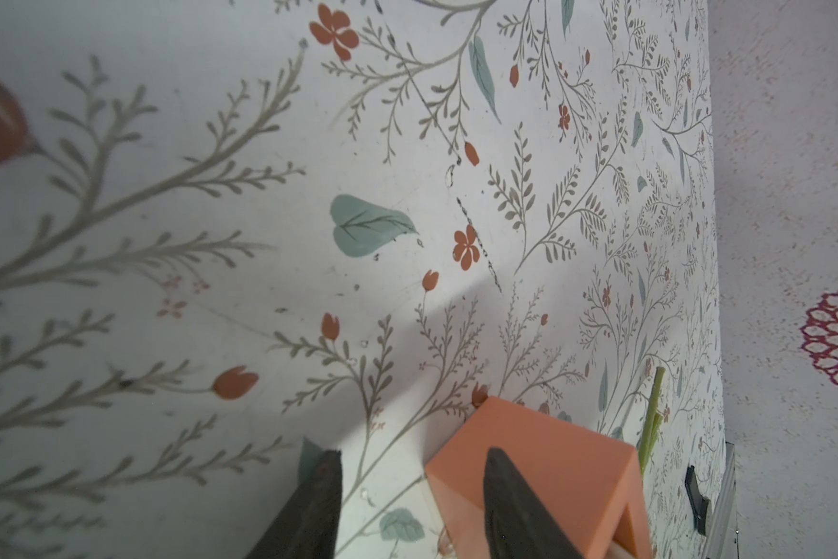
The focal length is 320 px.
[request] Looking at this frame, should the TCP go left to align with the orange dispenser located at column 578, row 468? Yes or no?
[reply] No.
